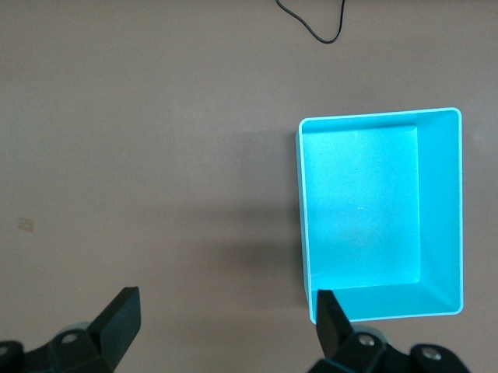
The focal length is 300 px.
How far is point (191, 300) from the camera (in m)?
0.566
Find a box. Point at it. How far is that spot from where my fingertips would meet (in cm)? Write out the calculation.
Where the fingertips would meet: pixel (231, 297), depth ≈ 16.4 cm
Box: pixel (379, 175), depth ≈ 54.5 cm
Forward = object depth - fingertip depth = 54.5 - 16.4 = 38.1 cm
Right of the fingertips ≈ 24.4 cm
Down from the fingertips ≈ -8.3 cm
Straight-line distance = √(forward² + right² + down²) = √(38.1² + 24.4² + (-8.3)²) = 46.0 cm
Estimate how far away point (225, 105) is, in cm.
53.6
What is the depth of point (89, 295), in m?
0.565
